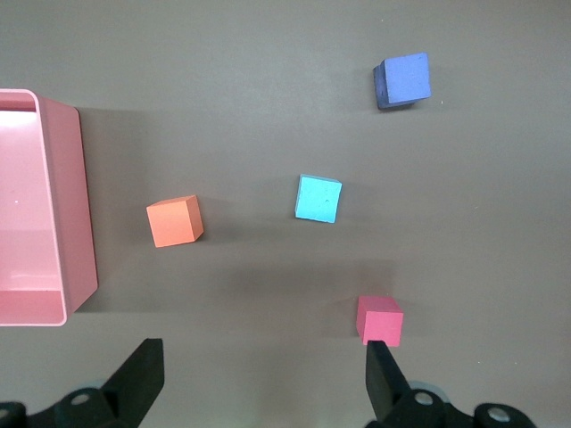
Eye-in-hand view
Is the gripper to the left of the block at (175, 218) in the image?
No
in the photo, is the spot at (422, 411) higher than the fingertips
No
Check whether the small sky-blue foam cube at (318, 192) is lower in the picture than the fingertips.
No
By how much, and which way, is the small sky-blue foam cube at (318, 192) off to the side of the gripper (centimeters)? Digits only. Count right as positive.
5.2
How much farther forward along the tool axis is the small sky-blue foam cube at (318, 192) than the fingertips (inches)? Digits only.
13.4
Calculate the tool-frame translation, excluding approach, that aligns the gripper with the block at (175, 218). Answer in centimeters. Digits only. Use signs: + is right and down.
-15.4, -3.1
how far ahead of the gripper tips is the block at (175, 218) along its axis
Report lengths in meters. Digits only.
0.340
